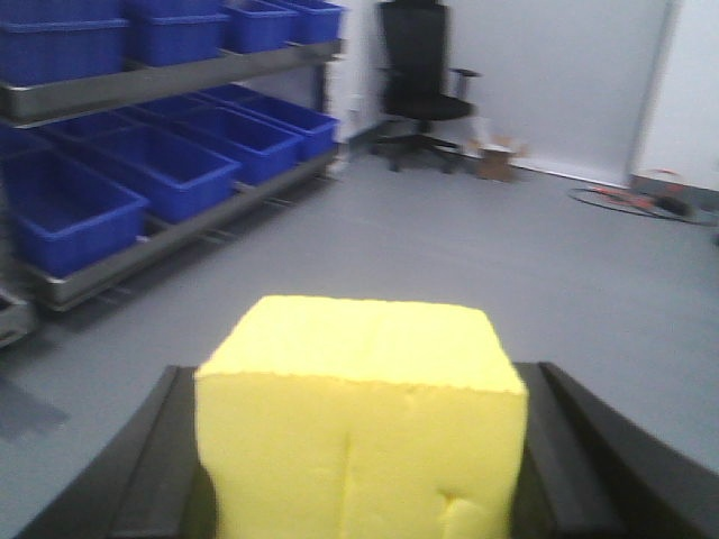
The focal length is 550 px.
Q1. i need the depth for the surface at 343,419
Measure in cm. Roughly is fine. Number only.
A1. 8

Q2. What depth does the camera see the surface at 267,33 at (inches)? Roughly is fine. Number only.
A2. 85

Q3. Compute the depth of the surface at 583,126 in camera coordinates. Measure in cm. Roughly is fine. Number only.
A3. 319

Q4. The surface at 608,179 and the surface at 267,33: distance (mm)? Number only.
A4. 2093

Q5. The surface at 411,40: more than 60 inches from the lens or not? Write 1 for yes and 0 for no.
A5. 1

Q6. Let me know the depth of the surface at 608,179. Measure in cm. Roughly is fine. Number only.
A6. 319

